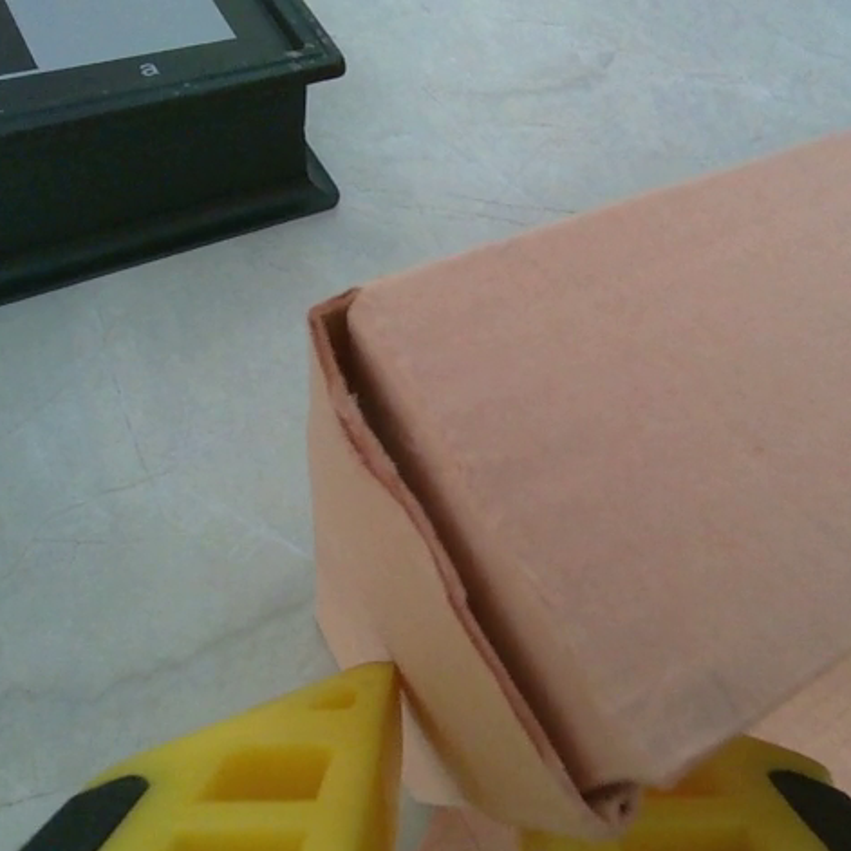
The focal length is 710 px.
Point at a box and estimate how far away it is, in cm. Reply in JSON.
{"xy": [696, 470], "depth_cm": 5.2}
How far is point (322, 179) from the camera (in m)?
0.189
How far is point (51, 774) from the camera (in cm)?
12.0
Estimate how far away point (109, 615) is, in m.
0.133
